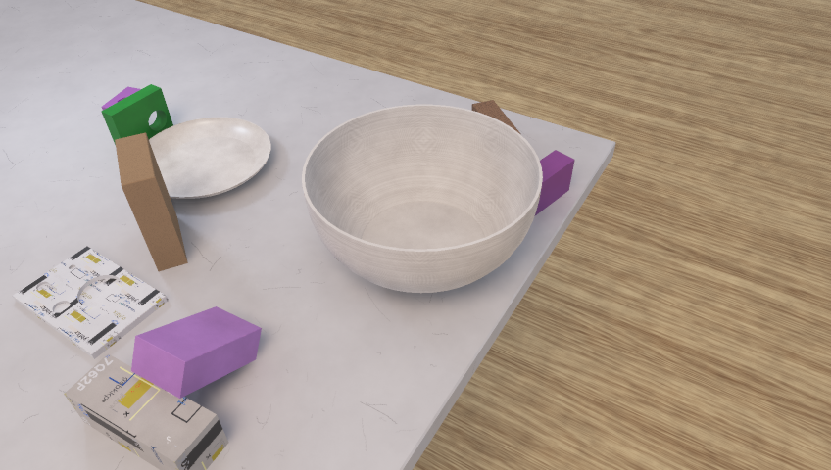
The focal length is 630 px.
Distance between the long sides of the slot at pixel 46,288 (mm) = 13
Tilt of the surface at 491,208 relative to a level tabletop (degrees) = 47
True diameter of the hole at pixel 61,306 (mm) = 18
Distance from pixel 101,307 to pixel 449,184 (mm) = 426
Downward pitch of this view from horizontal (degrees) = 43
